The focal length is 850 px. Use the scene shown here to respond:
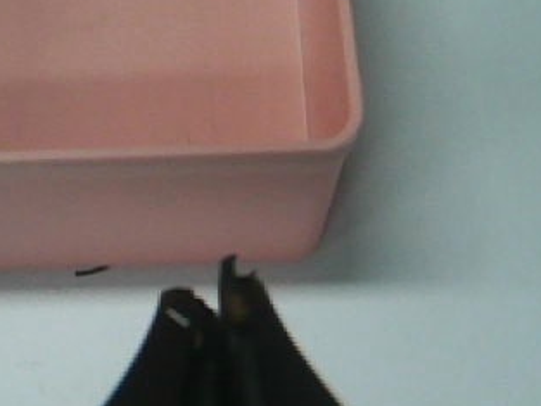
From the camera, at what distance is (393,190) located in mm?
360

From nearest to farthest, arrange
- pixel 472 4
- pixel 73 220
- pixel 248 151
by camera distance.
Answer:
pixel 248 151 < pixel 73 220 < pixel 472 4

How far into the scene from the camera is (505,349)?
330mm

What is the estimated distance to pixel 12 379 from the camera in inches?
12.70

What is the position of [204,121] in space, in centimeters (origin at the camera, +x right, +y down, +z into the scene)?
(-2.9, -3.5, 37.0)

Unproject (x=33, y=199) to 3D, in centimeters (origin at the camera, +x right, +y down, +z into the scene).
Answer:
(-7.7, -0.1, 27.4)

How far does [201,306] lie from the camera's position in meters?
0.11

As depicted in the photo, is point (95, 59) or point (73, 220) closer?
point (73, 220)

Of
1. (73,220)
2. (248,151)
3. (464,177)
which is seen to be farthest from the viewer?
(464,177)

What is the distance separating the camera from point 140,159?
25.1cm

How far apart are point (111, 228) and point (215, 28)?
134 millimetres

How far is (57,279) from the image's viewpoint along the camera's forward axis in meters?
0.34

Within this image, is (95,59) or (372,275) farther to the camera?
(95,59)

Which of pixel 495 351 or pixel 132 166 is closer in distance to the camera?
pixel 132 166

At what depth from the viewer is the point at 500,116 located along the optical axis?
1.235 feet

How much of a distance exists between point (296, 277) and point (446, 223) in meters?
0.07

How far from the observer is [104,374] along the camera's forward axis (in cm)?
32.4

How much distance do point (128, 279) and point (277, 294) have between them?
0.194 ft

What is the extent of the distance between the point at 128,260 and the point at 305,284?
7.0 cm

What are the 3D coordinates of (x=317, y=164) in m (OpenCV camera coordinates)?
(0.014, -0.012, 0.259)

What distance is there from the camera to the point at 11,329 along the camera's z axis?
1.086ft

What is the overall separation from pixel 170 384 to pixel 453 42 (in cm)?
33.4

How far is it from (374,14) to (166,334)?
32.7 centimetres
